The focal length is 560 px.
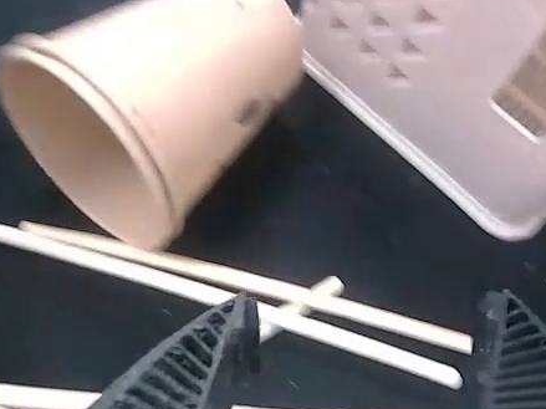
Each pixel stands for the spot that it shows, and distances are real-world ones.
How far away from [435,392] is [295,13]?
0.181 metres

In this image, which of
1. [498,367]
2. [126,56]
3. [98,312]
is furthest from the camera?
[98,312]

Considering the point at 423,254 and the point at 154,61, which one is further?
the point at 423,254

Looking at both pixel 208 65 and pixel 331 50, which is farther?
pixel 331 50

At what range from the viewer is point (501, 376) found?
95 mm

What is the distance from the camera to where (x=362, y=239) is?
0.228m

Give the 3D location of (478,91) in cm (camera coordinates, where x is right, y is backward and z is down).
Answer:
(7.2, -19.7, -4.0)

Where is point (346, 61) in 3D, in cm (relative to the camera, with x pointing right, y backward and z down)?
(3.1, -23.6, -5.9)

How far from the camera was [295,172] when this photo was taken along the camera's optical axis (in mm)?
237

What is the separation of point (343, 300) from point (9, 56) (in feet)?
0.454

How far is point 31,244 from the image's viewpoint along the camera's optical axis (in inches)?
8.18

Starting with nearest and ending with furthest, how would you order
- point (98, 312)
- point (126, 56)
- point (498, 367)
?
point (498, 367) → point (126, 56) → point (98, 312)

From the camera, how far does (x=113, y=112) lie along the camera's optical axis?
0.533ft

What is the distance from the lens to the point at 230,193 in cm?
22.8

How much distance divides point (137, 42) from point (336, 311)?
4.59 inches

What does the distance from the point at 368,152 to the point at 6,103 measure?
5.51 inches

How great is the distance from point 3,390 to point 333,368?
111 mm

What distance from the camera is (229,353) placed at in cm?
11.2

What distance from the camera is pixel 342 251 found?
8.84 inches

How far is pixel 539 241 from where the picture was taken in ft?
0.784

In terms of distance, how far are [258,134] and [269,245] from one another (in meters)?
0.050

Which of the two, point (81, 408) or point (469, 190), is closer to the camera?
point (81, 408)

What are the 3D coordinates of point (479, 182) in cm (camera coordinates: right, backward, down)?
(8.5, -22.8, -0.9)
